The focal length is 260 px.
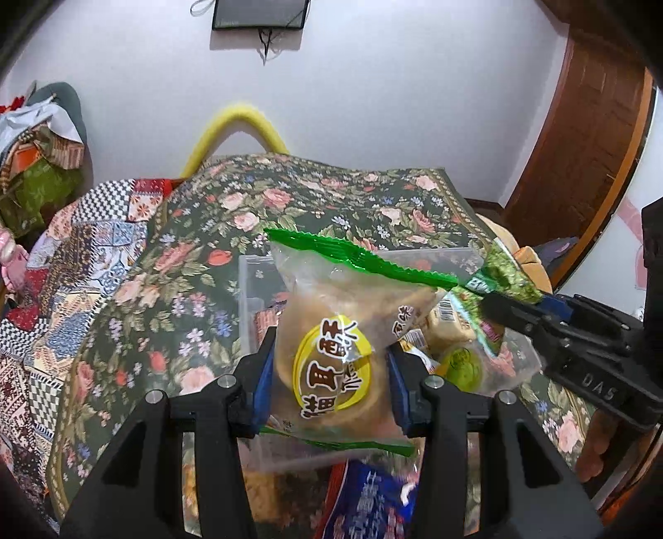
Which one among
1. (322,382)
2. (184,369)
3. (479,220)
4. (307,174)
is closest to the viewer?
(322,382)

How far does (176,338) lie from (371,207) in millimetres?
379

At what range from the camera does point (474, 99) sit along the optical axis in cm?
115.5

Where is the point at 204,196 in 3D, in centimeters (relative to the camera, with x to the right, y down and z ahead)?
(-21.2, -11.8, 37.1)

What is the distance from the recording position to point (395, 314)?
0.289 feet

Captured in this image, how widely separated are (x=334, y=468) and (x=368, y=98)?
1.400m

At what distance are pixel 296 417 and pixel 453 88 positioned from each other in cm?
166.1

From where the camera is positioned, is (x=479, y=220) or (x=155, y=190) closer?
(x=479, y=220)

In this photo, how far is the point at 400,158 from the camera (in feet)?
4.643

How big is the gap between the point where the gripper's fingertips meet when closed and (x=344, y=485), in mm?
123

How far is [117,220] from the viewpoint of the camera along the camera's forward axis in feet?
1.643

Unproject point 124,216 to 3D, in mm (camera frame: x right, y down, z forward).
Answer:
(-571, -142, 513)

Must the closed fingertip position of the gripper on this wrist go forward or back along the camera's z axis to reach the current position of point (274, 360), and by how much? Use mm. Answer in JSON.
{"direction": "back", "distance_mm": 37}

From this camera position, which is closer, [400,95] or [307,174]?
[307,174]

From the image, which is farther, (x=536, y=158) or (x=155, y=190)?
(x=536, y=158)

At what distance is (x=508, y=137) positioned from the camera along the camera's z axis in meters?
1.406

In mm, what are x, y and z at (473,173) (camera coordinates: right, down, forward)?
(1071, -719, 1630)

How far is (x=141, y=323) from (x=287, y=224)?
0.212 meters

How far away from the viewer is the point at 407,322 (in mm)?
90

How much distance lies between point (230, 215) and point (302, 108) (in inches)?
40.14

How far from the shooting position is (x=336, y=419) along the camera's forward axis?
0.285 ft

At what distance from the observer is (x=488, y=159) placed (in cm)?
154.5

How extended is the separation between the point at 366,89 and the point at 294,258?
4.328 ft

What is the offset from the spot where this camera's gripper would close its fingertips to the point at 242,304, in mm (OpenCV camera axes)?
(-62, -9, 38)

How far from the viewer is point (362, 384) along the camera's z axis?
8.7cm

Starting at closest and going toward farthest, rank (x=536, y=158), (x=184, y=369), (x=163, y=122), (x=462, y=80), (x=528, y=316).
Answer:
(x=528, y=316)
(x=184, y=369)
(x=163, y=122)
(x=462, y=80)
(x=536, y=158)

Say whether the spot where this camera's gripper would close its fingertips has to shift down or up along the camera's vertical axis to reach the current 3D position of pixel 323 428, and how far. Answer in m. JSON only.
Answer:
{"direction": "down", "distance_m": 0.029}
